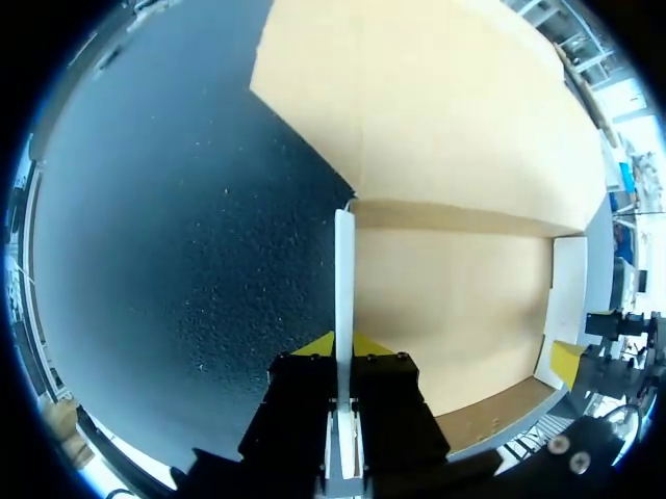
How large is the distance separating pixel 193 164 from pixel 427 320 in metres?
0.17

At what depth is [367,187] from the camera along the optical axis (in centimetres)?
10.9

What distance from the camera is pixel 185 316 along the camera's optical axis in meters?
0.10

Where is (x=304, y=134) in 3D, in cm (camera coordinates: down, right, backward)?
(-6.8, -2.1, -10.7)

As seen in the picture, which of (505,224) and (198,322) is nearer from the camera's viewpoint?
(198,322)

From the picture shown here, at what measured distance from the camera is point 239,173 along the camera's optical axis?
0.10 m

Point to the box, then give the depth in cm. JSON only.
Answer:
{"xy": [457, 280], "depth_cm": 11.6}

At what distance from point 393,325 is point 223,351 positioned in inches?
3.84

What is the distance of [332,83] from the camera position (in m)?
0.11

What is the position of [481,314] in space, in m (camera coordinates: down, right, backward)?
(0.038, 0.091, -0.120)

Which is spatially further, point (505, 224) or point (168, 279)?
point (505, 224)

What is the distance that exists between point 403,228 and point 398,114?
71 mm

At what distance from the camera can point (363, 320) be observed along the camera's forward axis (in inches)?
4.35

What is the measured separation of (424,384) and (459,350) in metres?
0.03

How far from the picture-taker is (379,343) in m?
0.11

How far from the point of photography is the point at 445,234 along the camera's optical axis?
115 millimetres

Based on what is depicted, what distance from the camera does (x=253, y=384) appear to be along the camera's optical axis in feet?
0.34
